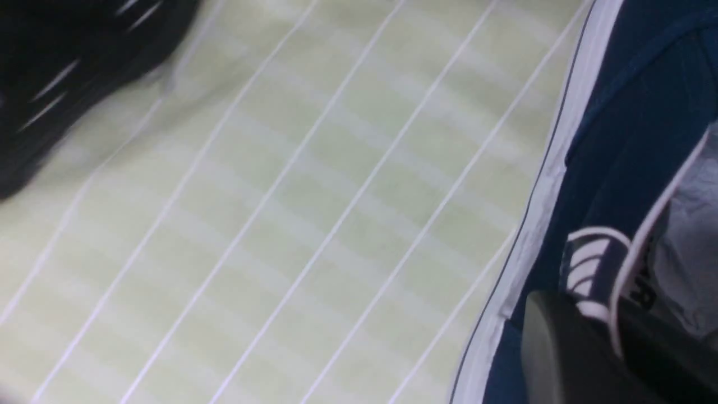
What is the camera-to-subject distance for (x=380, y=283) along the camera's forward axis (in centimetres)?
33.2

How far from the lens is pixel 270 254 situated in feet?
1.099

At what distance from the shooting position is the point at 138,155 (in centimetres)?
33.8

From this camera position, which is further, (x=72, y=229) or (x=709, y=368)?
(x=72, y=229)

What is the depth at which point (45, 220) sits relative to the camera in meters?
0.342

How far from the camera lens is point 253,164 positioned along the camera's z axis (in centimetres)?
33.4

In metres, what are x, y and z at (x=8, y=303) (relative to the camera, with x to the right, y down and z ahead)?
(-0.238, 0.066, 0.346)

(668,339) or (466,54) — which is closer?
(668,339)

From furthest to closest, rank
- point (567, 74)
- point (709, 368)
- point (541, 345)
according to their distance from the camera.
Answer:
point (567, 74) → point (541, 345) → point (709, 368)

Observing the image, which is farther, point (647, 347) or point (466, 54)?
point (466, 54)

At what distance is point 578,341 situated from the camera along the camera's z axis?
0.092 m

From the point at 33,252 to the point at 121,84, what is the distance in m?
0.129

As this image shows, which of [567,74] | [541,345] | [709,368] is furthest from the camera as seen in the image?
[567,74]

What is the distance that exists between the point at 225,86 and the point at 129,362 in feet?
0.640

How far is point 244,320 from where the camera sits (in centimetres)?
33.7

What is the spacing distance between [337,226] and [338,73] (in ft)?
0.327

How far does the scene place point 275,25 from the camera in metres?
0.332

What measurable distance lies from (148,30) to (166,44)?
14 mm

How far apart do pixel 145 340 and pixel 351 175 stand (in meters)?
0.176

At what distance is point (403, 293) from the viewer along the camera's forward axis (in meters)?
0.331

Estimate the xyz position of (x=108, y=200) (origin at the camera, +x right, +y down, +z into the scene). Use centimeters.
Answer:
(-16.7, -0.4, 34.0)

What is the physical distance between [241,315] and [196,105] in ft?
0.465

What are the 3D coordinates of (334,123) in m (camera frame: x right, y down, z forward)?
(-0.016, -0.054, 0.331)
